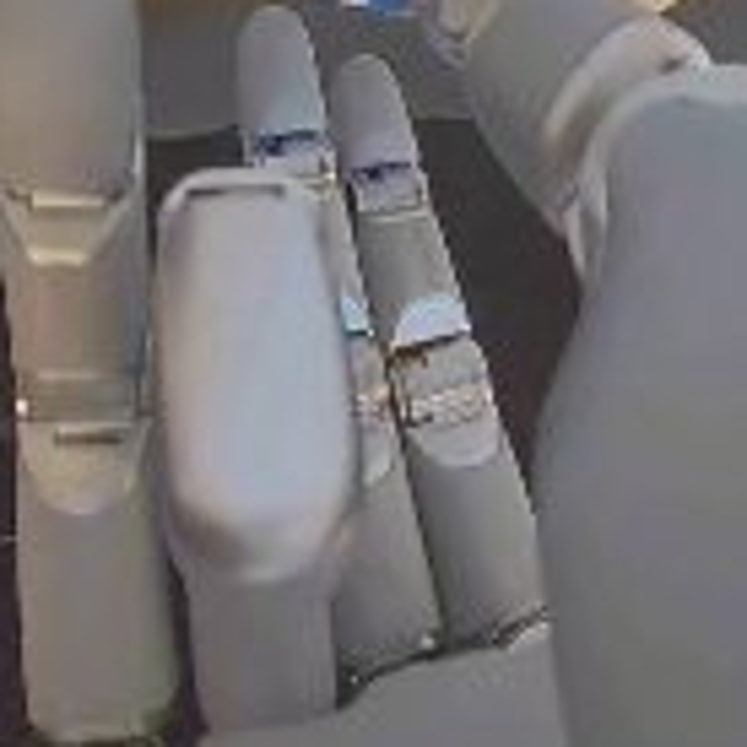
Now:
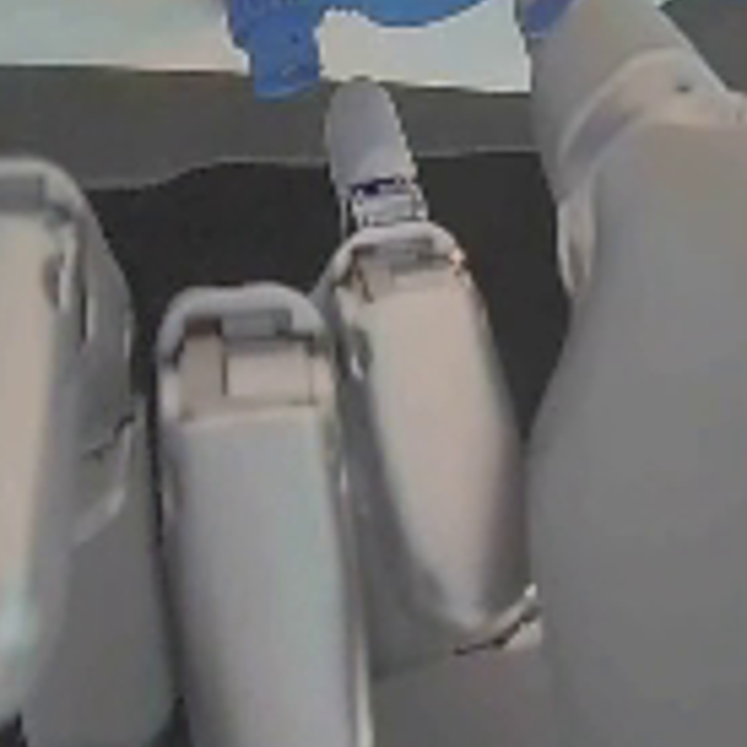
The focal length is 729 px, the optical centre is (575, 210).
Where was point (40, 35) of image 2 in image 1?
out of view
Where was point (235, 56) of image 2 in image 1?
out of view
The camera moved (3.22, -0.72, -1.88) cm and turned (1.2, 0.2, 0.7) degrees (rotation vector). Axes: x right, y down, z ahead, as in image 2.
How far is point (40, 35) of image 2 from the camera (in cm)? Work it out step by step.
In image 1: out of view, so can't triangulate
Depth by eye ≈ 13.4 cm
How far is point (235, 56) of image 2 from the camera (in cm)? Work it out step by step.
In image 1: out of view, so can't triangulate
Depth by eye ≈ 18.5 cm
